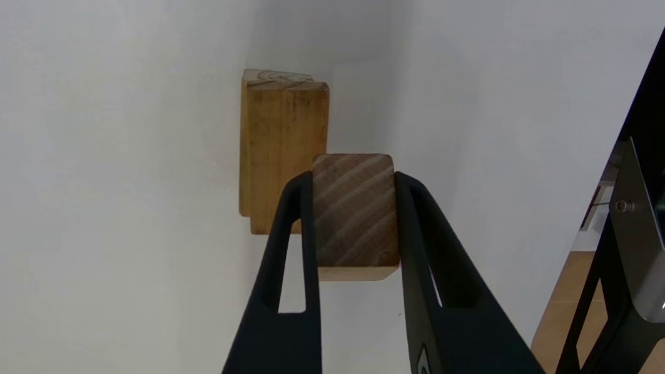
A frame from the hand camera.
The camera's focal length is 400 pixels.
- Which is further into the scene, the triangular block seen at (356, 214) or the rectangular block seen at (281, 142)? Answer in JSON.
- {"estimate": "rectangular block"}
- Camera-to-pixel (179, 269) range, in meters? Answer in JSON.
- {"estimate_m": 0.218}
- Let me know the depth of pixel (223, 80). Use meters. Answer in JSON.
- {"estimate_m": 0.179}
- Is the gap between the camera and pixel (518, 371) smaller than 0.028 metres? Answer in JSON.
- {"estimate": false}
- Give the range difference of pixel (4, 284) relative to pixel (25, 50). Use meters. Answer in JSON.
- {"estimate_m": 0.044}
